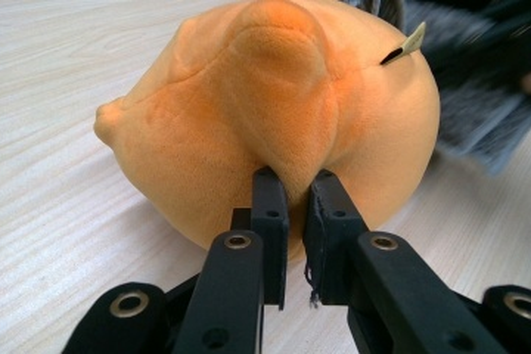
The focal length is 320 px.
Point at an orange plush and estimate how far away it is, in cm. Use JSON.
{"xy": [266, 90], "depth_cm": 9.1}
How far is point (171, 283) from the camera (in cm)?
15.6
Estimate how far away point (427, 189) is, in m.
0.23
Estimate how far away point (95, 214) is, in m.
0.17
